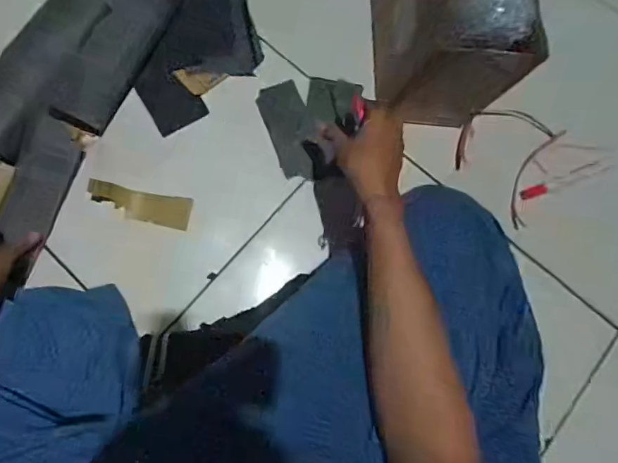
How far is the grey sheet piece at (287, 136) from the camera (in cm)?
60.1
